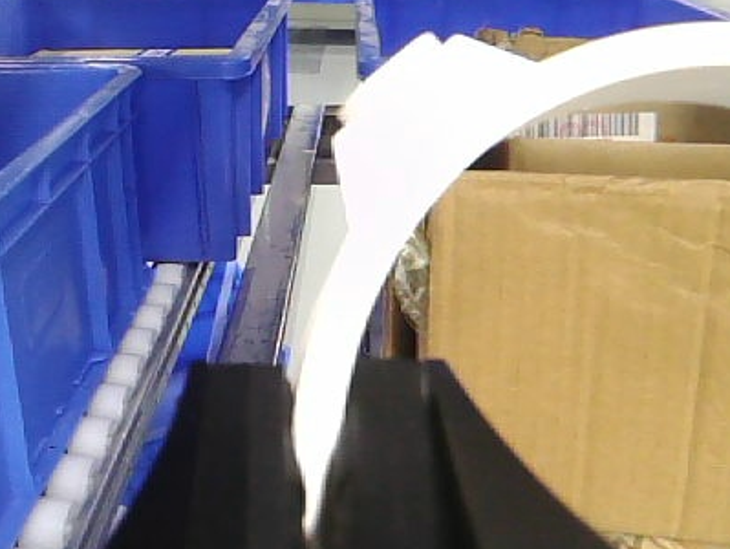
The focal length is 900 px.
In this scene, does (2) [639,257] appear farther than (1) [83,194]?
No

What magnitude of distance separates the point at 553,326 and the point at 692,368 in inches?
2.13

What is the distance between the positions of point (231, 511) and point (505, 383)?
11.95 inches

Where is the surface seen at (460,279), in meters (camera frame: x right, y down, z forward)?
(0.038, 0.002, 0.365)

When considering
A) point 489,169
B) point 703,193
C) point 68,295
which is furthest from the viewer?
point 68,295

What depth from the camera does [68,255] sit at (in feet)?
1.628

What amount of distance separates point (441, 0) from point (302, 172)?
0.305 m

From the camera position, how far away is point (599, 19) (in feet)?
3.332

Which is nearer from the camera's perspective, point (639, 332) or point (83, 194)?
point (639, 332)

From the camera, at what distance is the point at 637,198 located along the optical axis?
1.131 feet

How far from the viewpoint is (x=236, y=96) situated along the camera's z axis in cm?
65.8

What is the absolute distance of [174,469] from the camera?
9.2cm

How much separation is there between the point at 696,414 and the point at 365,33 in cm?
45.6

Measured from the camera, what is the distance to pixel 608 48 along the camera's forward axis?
4.19 inches

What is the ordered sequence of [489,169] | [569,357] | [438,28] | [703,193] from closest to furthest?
[703,193]
[569,357]
[489,169]
[438,28]

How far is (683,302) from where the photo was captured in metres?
0.358

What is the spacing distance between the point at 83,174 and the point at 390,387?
1.411 ft

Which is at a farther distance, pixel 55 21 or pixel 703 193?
pixel 55 21

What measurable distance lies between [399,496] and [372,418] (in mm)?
13

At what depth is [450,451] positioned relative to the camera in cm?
9.5

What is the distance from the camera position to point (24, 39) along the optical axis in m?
1.029

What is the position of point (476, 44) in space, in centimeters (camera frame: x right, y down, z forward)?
(2.1, -4.3, 16.9)

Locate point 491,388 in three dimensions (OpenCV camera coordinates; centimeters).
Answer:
(5.1, 4.6, 38.2)
